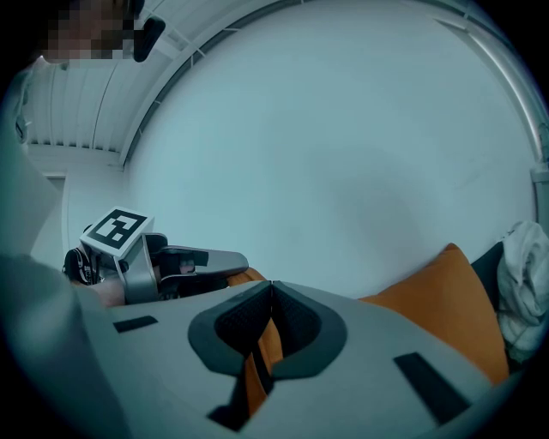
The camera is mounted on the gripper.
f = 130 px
[request] What depth does the camera see point (379, 205) at?
A. 31.0 cm
B. 67.0 cm
[reply] A.
[request] What depth does the camera see point (349, 219) at?
A. 72.7 cm
B. 16.5 cm
C. 152.6 cm
D. 34.6 cm
[reply] D.
[request] What depth does the camera see point (328, 106) at?
A. 65.0 cm
B. 17.6 cm
C. 33.9 cm
D. 9.2 cm
[reply] C.
[request] What depth does the camera see point (359, 289) at?
A. 33.7 cm
B. 22.0 cm
C. 9.4 cm
D. 14.4 cm
[reply] A.
[request] What depth does the camera see point (346, 262) at?
A. 20.3 cm
B. 35.3 cm
[reply] B.
[request] What depth does the camera see point (367, 232) at?
A. 32.7 cm
B. 18.2 cm
C. 58.9 cm
D. 10.1 cm
[reply] A.
[request] From this vantage point, how far off is point (358, 173)?
A. 10.3 cm
B. 18.4 cm
C. 32.8 cm
[reply] C.
